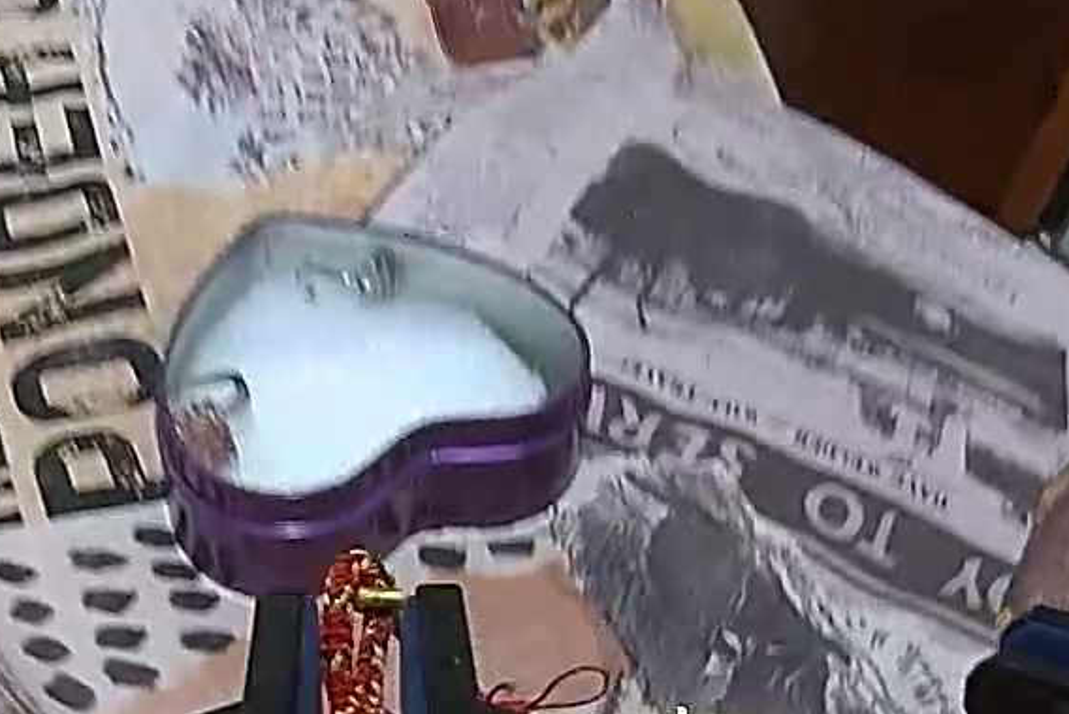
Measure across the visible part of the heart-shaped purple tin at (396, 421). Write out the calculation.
Real size ≈ 9.5 cm
Opposite edges: (164, 391), (580, 445)
Apparent size = √((580 - 164)² + (445 - 391)²) = 419 px
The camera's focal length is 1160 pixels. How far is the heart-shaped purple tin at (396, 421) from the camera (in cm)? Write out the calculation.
Depth = focal length × real size / apparent size = 1160 × 9.5 / 419 = 26.3 cm
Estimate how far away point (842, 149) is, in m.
0.418
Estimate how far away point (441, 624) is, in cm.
11.4
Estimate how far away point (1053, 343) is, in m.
0.335
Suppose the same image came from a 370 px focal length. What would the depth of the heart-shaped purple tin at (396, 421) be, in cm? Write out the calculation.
Depth = focal length × real size / apparent size = 370 × 9.5 / 419 = 8.4 cm
